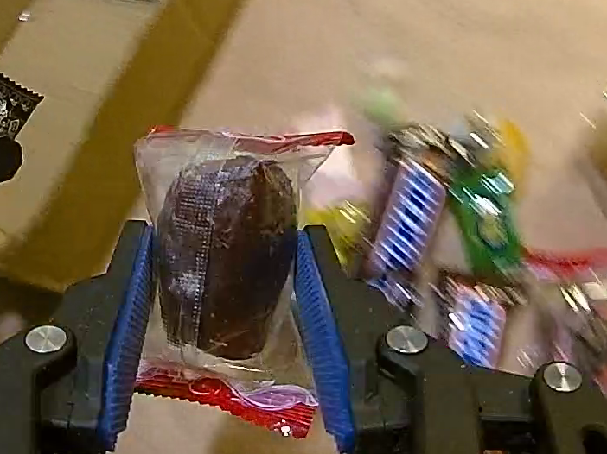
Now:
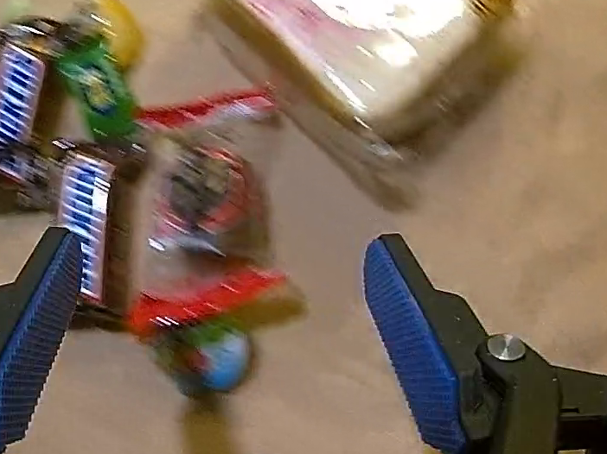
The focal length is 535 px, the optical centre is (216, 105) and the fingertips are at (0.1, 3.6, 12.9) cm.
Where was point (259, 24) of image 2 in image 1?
out of view
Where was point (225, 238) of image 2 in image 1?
[606, 393]
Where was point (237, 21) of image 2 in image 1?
out of view
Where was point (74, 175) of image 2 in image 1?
[467, 313]
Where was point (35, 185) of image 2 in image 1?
[406, 309]
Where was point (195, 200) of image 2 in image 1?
[591, 356]
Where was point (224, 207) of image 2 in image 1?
out of view
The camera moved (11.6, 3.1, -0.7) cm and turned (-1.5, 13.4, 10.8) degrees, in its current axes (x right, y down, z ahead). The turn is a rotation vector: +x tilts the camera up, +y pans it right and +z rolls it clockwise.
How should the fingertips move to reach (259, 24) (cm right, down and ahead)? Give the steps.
Same point in image 1: out of view, so can't triangulate
Depth ≈ 18.9 cm
Right of the camera = (x − centre x) × depth ÷ focal length = (259 − 216) × 18.9 ÷ 535 = 1.5 cm
Down from the camera = (y − centre y) × depth ÷ focal length = (24 − 105) × 18.9 ÷ 535 = -2.9 cm
From the fingertips = (right, down, depth) − fingertips = (1.5, -2.9, 18.9) − (0.1, 3.6, 12.9) = (1.4, -6.5, 6.0) cm
Between the fingers? no
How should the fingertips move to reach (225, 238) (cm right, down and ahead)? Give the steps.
Same point in image 1: (606, 393)
Lens distortion: too large to triangulate
Depth ≈ 16.8 cm
Right of the camera = (x − centre x) × depth ÷ focal length = (225 − 216) × 16.8 ÷ 535 = 0.3 cm
Down from the camera = (y − centre y) × depth ÷ focal length = (238 − 105) × 16.8 ÷ 535 = 4.2 cm
From the fingertips = (right, down, depth) − fingertips = (0.3, 4.2, 16.8) − (0.1, 3.6, 12.9) = (0.2, 0.6, 3.9) cm
Between the fingers? no
